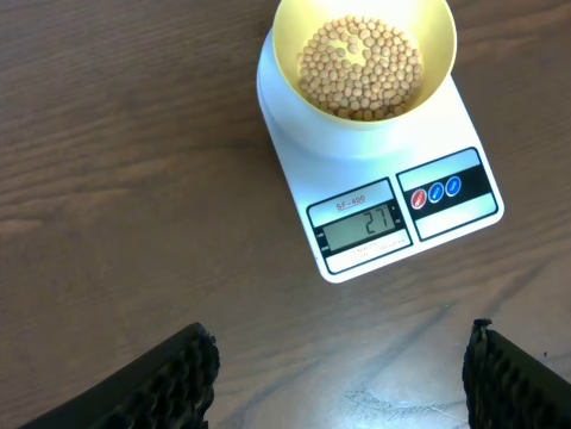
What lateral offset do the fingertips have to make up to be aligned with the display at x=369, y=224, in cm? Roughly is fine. Right by 2 cm
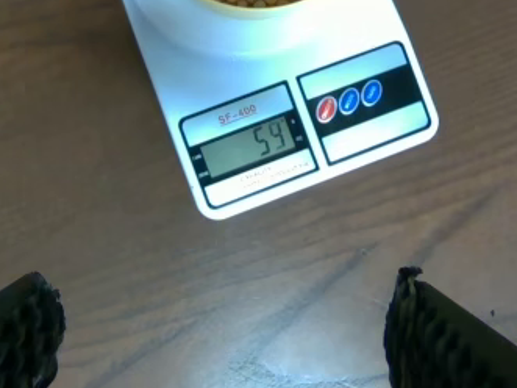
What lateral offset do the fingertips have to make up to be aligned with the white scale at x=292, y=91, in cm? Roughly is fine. Right by 4 cm
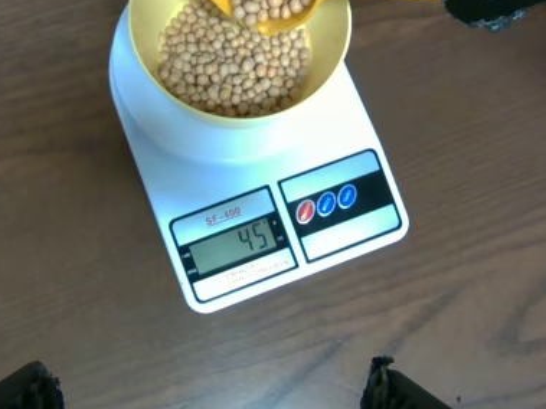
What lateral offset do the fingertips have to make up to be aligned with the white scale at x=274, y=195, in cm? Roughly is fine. Right by 4 cm
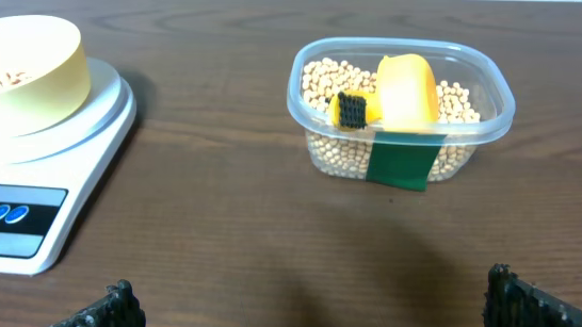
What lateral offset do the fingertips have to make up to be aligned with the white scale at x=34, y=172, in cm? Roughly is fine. Left by 21 cm
